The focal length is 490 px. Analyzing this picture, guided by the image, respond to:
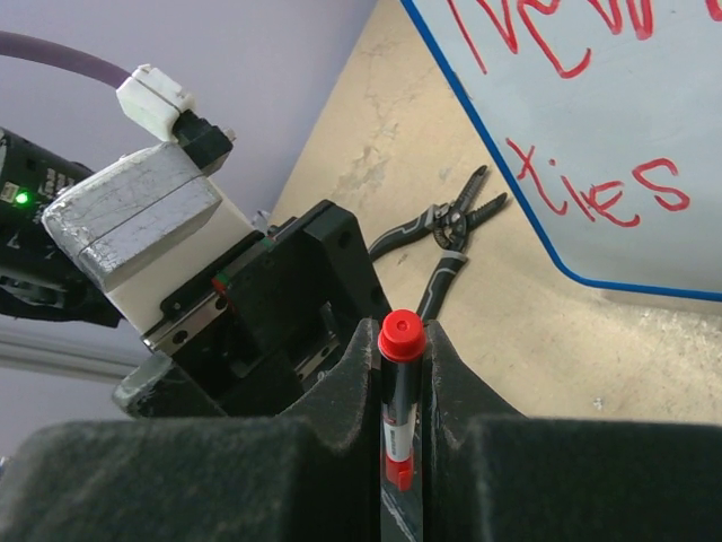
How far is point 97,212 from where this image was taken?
0.501 feet

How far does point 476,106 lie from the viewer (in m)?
0.231

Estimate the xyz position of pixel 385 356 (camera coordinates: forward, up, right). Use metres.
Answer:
(0.110, -0.019, 0.006)

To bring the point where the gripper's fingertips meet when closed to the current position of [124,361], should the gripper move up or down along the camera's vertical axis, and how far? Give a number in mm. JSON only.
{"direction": "down", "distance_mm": 110}

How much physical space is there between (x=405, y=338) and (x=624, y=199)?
0.519 feet

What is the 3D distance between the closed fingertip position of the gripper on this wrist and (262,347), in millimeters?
77

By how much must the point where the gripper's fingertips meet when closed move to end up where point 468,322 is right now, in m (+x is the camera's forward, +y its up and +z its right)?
(0.225, -0.011, 0.071)

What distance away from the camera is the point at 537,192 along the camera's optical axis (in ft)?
0.813

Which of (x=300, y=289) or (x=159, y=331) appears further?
(x=300, y=289)

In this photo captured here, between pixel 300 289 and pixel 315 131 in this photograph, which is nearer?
pixel 300 289

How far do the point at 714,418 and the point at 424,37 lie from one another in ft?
0.753

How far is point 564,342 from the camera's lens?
0.302m

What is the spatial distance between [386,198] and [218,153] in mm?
369

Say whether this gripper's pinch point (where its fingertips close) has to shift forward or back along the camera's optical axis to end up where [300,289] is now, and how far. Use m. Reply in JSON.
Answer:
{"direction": "forward", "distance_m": 0.063}

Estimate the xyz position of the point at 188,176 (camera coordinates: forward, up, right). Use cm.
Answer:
(15.7, 2.9, -5.3)

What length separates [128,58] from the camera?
63.0 centimetres

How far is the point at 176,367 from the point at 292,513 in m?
0.161

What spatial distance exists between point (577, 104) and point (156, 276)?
17.4cm

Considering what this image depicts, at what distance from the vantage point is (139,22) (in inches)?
24.44

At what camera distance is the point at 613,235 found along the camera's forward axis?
0.770ft

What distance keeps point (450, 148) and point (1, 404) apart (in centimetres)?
74.5

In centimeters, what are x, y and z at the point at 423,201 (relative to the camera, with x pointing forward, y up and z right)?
(46.5, 6.6, 6.0)

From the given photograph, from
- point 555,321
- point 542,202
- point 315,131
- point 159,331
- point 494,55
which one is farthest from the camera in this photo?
point 315,131

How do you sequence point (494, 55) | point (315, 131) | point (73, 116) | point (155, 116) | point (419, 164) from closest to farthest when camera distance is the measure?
point (155, 116) → point (494, 55) → point (419, 164) → point (73, 116) → point (315, 131)

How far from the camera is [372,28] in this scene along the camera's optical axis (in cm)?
67.9

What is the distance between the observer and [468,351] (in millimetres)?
364

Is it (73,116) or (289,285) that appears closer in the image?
(289,285)
